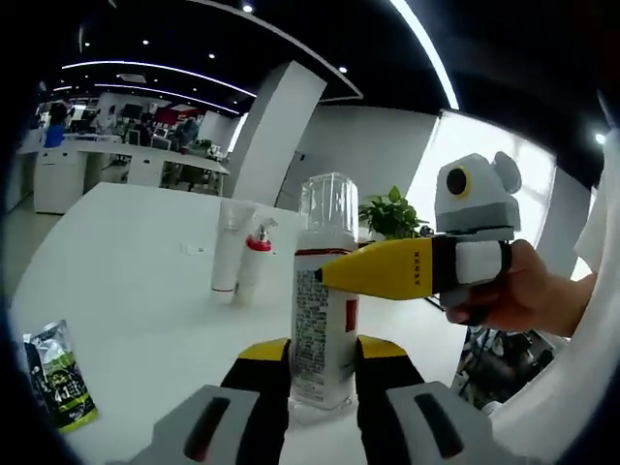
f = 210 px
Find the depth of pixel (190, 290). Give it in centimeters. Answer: 31.4 cm
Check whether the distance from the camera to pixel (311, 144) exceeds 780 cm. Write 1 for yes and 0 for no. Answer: 0
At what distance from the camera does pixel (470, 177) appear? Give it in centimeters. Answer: 12.2 cm
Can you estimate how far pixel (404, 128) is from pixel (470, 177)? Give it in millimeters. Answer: 2849 mm
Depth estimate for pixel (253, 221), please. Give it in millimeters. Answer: 309 mm
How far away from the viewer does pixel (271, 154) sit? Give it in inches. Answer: 98.7 in
